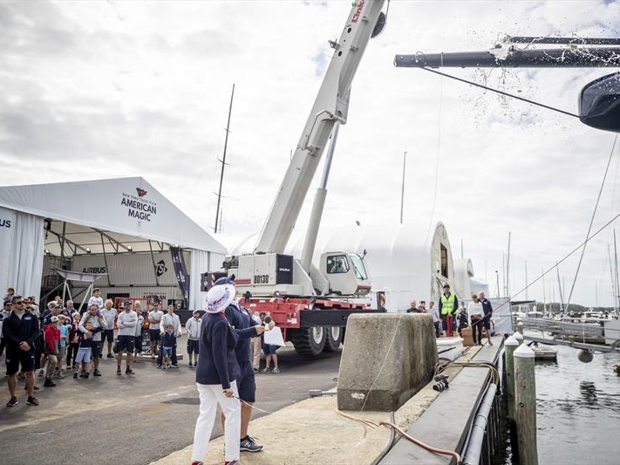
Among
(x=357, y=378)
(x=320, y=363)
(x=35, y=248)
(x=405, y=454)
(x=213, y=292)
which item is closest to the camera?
(x=405, y=454)

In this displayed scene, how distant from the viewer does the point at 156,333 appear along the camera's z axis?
14.5 meters

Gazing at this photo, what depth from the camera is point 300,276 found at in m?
13.7

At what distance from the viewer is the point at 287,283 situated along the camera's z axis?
13.2 m

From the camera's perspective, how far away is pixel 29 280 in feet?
51.5

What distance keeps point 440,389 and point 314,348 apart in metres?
7.55

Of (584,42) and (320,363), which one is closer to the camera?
(584,42)

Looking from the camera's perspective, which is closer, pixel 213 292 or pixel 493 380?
pixel 213 292

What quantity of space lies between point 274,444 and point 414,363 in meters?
2.58

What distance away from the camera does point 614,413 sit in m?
13.1

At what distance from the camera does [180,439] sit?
5750 mm

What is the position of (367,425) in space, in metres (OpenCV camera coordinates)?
(0.69, 2.30, 5.49)

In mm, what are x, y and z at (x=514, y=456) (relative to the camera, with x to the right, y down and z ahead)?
(3622, 3977, 8122)

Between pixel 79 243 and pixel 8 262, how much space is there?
16645 millimetres

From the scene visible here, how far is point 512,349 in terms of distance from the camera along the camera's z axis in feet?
33.1

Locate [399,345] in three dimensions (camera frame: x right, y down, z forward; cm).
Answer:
(123, 154, 629)

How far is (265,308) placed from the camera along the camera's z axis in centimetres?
1233

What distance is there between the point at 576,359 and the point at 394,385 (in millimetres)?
25164

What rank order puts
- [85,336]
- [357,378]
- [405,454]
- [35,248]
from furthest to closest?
[35,248] → [85,336] → [357,378] → [405,454]

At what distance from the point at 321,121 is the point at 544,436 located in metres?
9.93

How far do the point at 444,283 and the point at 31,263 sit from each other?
2521 cm

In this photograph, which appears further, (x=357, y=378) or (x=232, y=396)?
(x=357, y=378)

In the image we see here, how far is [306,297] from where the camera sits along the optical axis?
13472 mm
